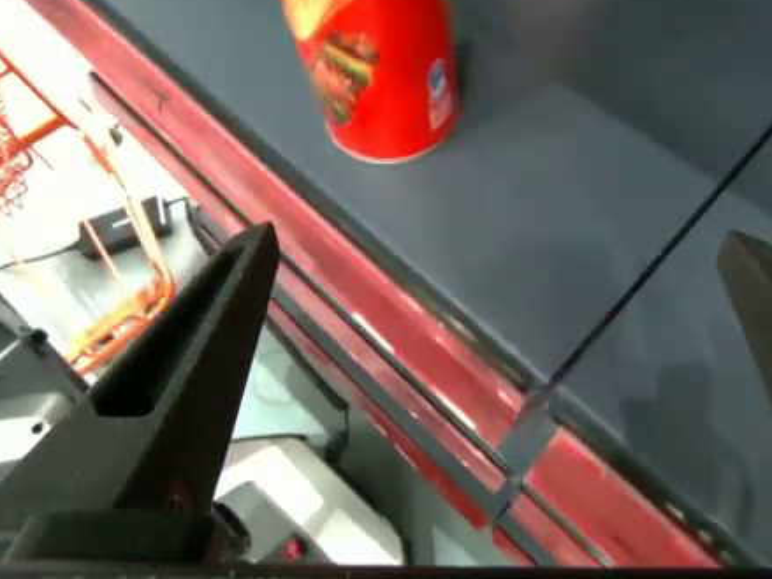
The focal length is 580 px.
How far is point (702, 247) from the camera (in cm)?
25.5
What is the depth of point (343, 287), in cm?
28.5
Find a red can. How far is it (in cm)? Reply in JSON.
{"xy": [364, 0], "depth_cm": 19.3}
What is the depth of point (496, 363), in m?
0.24
